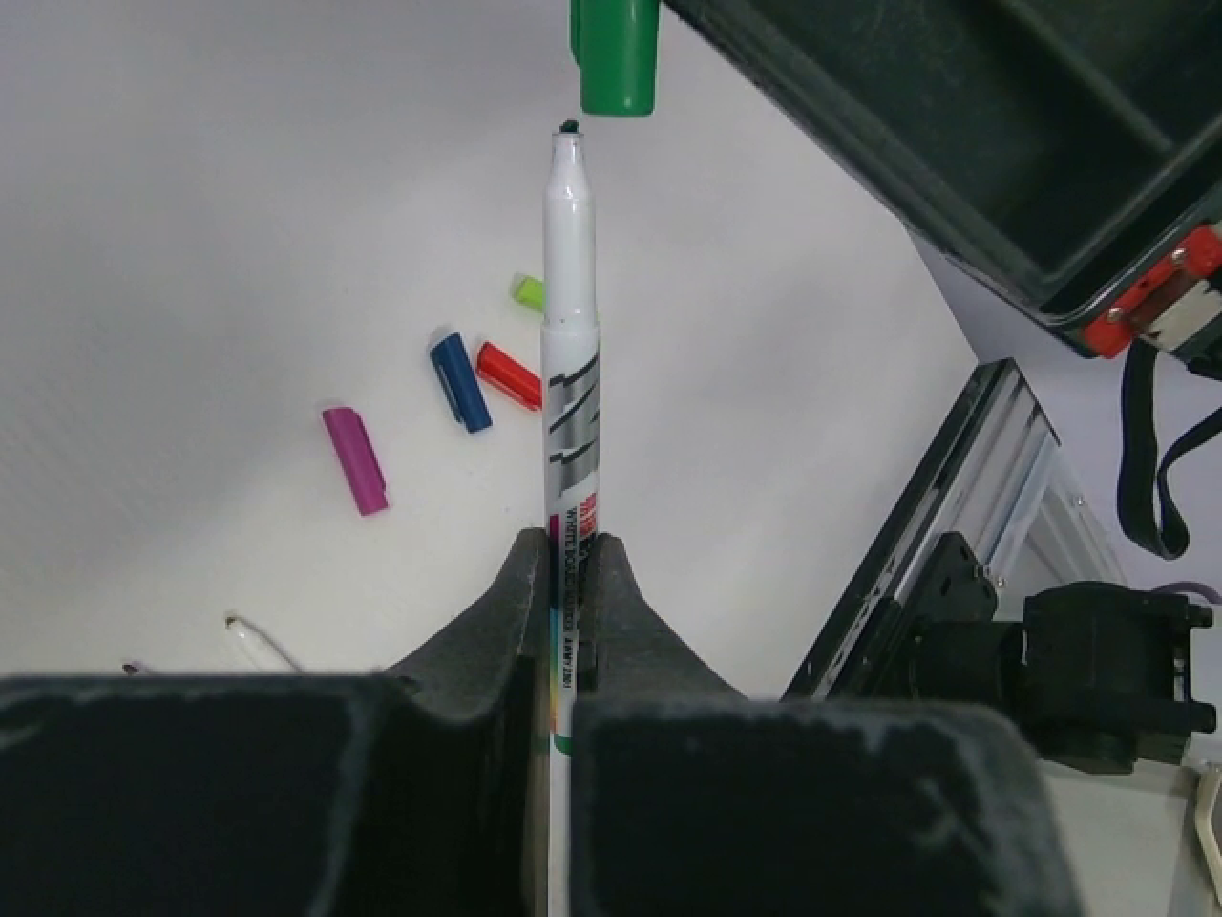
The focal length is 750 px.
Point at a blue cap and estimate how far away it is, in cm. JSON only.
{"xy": [461, 379], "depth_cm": 31.0}
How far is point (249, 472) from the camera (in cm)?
26.4
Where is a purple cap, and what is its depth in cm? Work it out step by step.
Location: (354, 461)
Edges: (337, 407), (378, 511)
Span in pixels = √((378 − 337)² + (511 − 407)²) = 112 px
True span ≈ 4.2 cm
Distance from the camera = focal length × true span / span in pixels = 750 × 4.2 / 112 = 28.1 cm
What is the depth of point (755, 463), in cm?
41.7
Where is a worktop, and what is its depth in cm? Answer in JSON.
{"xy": [231, 213], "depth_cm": 27.6}
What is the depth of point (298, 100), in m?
0.298
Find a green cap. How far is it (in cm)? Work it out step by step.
Location: (615, 54)
Edges: (575, 59), (655, 59)
Span in pixels = 655 − 575 = 80 px
True span ≈ 1.1 cm
Distance from the camera = focal length × true span / span in pixels = 750 × 1.1 / 80 = 10.3 cm
